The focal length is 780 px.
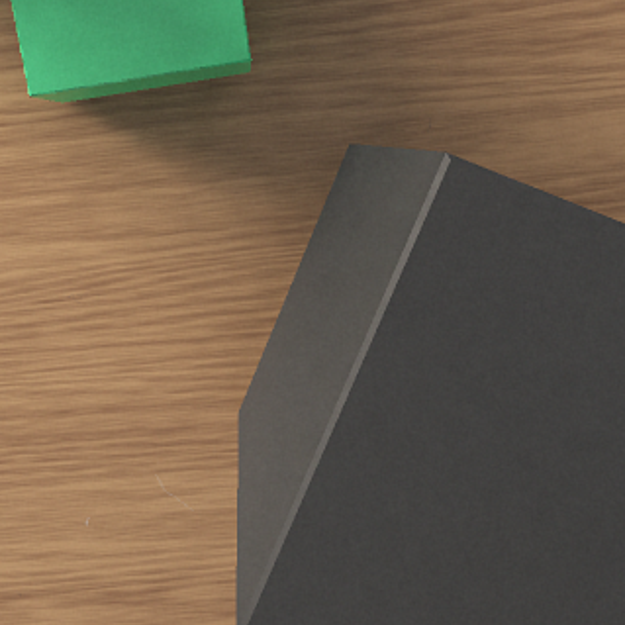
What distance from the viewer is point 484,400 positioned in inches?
4.51

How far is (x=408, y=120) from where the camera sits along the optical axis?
201 millimetres

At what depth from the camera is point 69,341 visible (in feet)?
0.676

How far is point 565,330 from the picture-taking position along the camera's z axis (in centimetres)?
11.3

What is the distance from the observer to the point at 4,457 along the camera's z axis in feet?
0.695

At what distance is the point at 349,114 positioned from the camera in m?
0.199

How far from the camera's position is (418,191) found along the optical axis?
0.373 feet

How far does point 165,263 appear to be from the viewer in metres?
0.204

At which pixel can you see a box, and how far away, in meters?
[508, 465], 0.117 meters

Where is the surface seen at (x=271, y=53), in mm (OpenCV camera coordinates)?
(-10, -66, 194)

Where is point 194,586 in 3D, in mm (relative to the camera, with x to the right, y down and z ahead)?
(-34, 78, 225)
